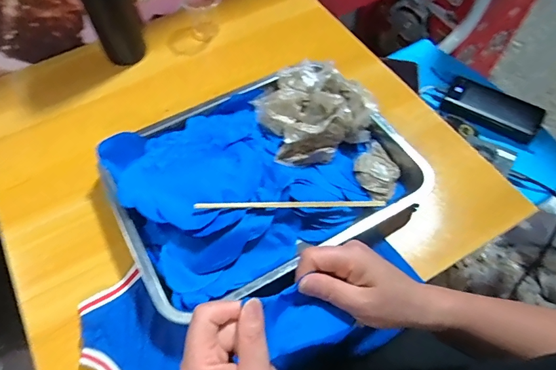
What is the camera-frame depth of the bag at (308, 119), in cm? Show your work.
Edges: (276, 156), (377, 105)
Actual size parallel to the image plane ≈ 14.7 cm
Size in the image = √((377 - 276)² + (156 - 105)²) = 113 px
Focal length ≈ 390 px
Depth = focal length · actual size / size in the image = 390 · 14.7 / 113 = 50.7 cm
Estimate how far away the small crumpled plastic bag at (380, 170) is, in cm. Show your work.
Edges: (358, 156), (392, 196)
Actual size parallel to the image plane ≈ 6.6 cm
Size in the image = √((392 - 358)² + (196 - 156)²) = 52 px
Depth = focal length · actual size / size in the image = 390 · 6.6 / 52 = 49.5 cm
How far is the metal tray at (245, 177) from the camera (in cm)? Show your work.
Edges: (135, 265), (409, 143)
Actual size parallel to the image plane ≈ 36.8 cm
Size in the image = √((409 - 135)² + (265 - 143)²) = 300 px
Depth = focal length · actual size / size in the image = 390 · 36.8 / 300 = 47.8 cm
